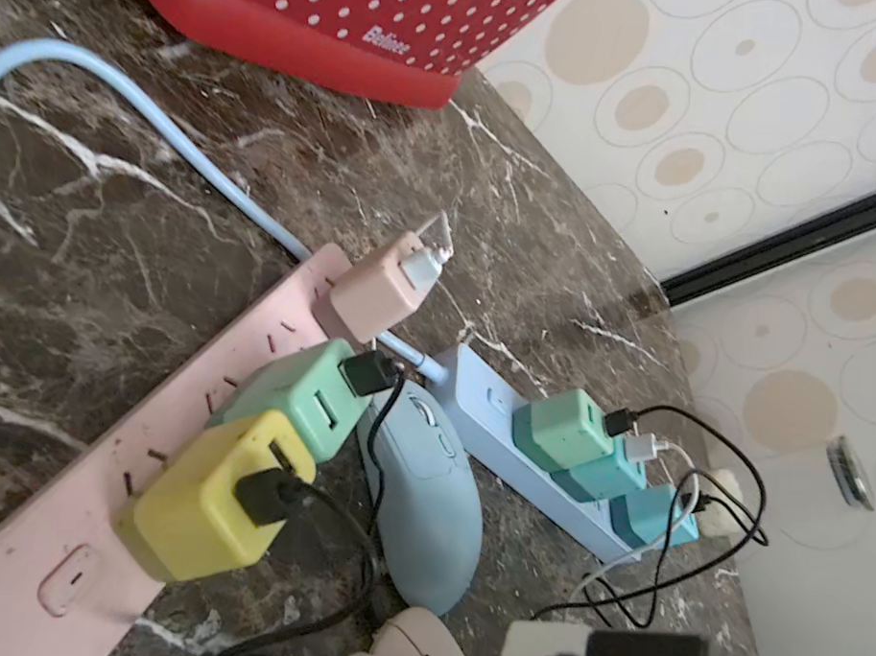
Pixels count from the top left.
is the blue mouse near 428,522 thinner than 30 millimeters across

No

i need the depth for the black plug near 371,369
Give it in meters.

About 0.213 meters

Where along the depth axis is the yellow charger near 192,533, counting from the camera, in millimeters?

About 172 millimeters

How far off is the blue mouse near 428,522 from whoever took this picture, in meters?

About 0.303 meters

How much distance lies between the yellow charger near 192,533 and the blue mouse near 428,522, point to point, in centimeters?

About 15.5 centimeters

